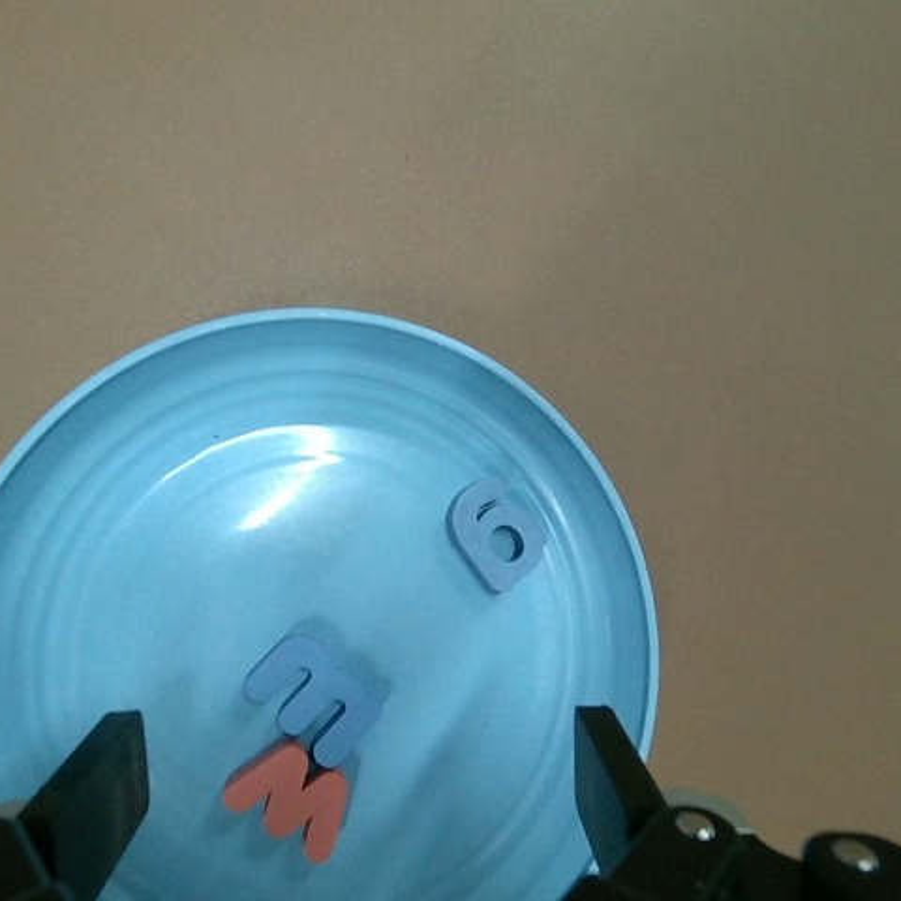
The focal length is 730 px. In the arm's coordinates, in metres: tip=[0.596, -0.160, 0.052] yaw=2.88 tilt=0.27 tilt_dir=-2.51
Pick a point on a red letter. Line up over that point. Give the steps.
Red letter: pixel (290, 802)
Spot straight below the gripper: (341, 671)
Gap right in the picture ≈ -0.015 m
Gap up in the picture ≈ -0.035 m
Picture right, in the arm's axes = (cos(yaw), sin(yaw)) = (cos(2.88), sin(2.88)) = (-0.966, 0.259)
Picture up, in the arm's axes = (-sin(yaw), cos(yaw)) = (-0.259, -0.966)
Move = gap right · picture right + gap up · picture up = -0.015 · (-0.966, 0.259) + (-0.035) · (-0.259, -0.966) = (0.024, 0.030) m
New position = tip + move = (0.596, -0.160) + (0.024, 0.030) = (0.620, -0.130) m
Distance to move = √(0.024² + 0.030²) = 0.038 m
Lined up already (within 0.02 m)? 0.038 ≥ 0.02, so no
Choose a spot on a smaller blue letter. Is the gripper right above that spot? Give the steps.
Smaller blue letter: pixel (498, 535)
Spot straight below the gripper: (341, 671)
Gap right in the picture ≈ 0.051 m
Gap up in the picture ≈ 0.039 m
Picture right, in the arm's axes = (cos(yaw), sin(yaw)) = (cos(2.88), sin(2.88)) = (-0.966, 0.259)
Picture up, in the arm's axes = (-sin(yaw), cos(yaw)) = (-0.259, -0.966)
Move = gap right · picture right + gap up · picture up = 0.051 · (-0.966, 0.259) + 0.039 · (-0.259, -0.966) = (-0.059, -0.024) m
New position = tip + move = (0.596, -0.160) + (-0.059, -0.024) = (0.537, -0.184) m
Distance to move = √((-0.059)² + (-0.024)²) = 0.064 m
Lined up (within 0.02 m)? 0.064 ≥ 0.02, so no
